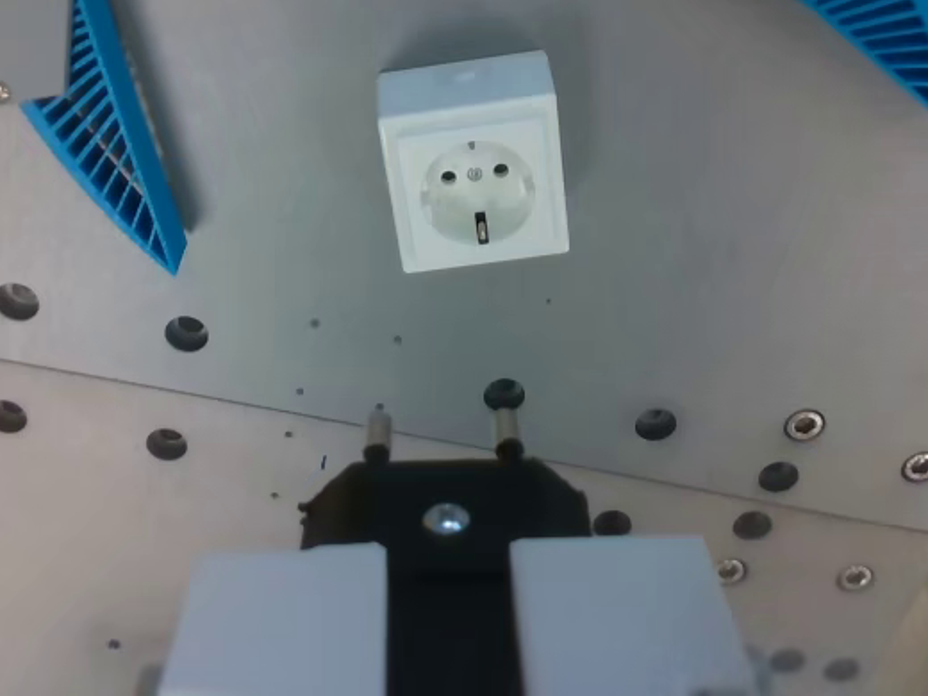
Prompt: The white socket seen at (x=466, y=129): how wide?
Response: 5.9 centimetres

